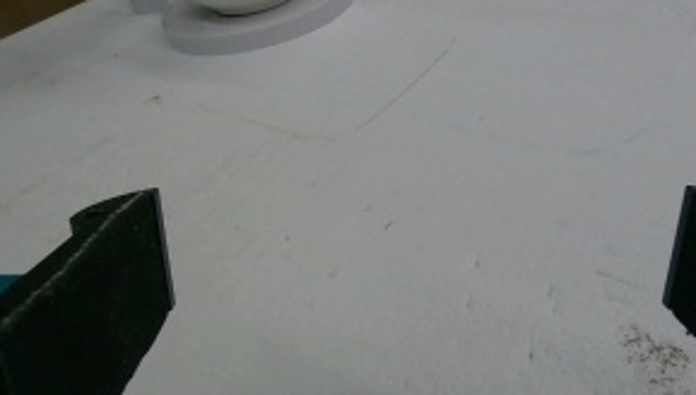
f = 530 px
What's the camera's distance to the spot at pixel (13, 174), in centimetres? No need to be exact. That's 32cm.
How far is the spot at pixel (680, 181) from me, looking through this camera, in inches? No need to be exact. It's roughly 8in from the lens.
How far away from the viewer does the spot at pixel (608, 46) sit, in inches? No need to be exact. Estimated at 12in.
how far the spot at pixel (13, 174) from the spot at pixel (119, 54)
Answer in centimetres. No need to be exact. Approximately 17cm.
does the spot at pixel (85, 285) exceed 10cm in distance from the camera No
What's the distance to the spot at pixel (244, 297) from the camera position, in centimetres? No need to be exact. About 21cm from the camera.
